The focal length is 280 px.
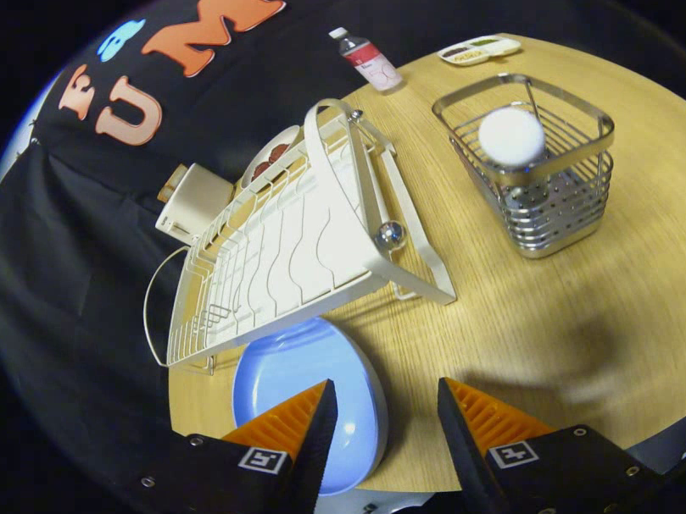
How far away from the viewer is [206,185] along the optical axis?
0.65m

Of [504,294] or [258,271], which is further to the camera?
[258,271]

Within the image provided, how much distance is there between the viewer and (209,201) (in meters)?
0.62

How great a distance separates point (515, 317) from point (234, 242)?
45.3 cm

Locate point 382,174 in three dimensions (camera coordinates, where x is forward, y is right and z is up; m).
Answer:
(0.291, 0.041, 0.105)

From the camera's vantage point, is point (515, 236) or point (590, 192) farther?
point (515, 236)

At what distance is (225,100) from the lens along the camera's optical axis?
0.61 meters

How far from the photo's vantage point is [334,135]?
460 millimetres

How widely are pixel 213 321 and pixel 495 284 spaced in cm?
38.8

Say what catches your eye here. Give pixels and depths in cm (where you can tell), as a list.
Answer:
- steel wire basket (535,175)
- white wire dish rack (279,252)
- wooden table (593,311): 10.7 cm

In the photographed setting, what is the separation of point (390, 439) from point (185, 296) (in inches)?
15.28

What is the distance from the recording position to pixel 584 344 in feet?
0.34

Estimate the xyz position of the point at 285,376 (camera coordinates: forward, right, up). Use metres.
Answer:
(0.242, -0.059, -0.130)

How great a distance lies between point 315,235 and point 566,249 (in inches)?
10.19

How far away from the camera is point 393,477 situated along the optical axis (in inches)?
5.45

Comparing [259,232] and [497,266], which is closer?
[497,266]

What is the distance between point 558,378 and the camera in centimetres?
10.5

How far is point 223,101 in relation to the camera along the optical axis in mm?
611
